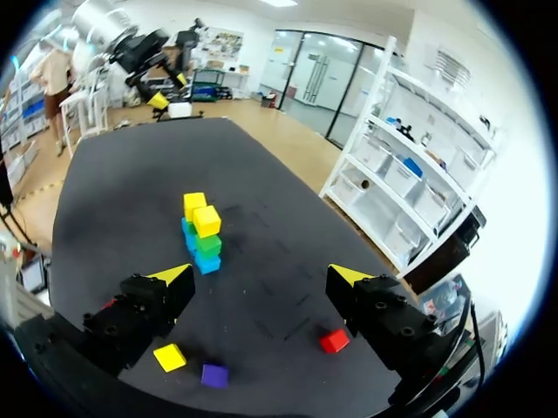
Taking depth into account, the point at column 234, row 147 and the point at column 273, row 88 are 4.08 metres apart.
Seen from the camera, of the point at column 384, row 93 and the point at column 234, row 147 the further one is the point at column 384, row 93.
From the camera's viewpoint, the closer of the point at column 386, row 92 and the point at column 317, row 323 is the point at column 317, row 323.
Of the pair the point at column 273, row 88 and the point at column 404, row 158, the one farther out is the point at column 273, row 88.
